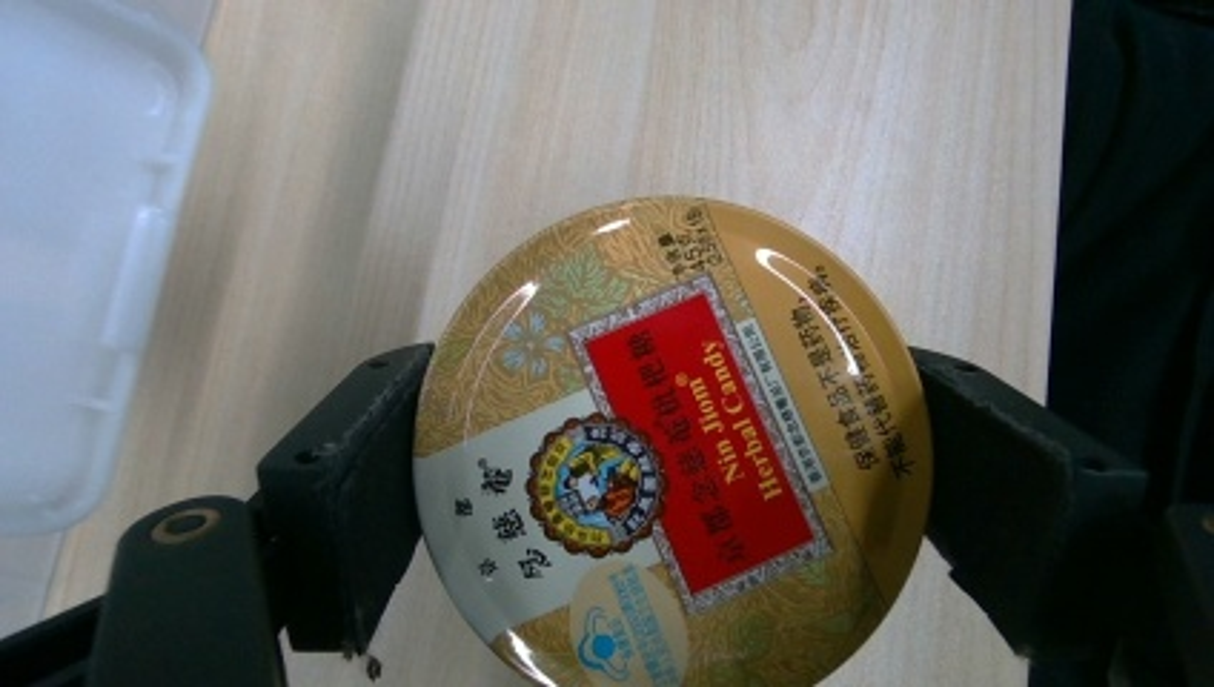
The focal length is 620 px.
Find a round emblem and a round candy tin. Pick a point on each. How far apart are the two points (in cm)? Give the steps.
Round emblem: at (596, 485), depth ≈ 7.8 cm
Round candy tin: at (671, 465), depth ≈ 7.8 cm
Difference in the image plane ≈ 1.0 cm
Depth difference = 7.8 − 7.8 = 0.0 cm
Distance = √(difference in the image plane² + depth difference²) = √(1.0² + 0.0²) = 1.0 cm
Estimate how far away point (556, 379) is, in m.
0.079
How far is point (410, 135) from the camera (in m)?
0.145
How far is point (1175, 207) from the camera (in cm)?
21.6
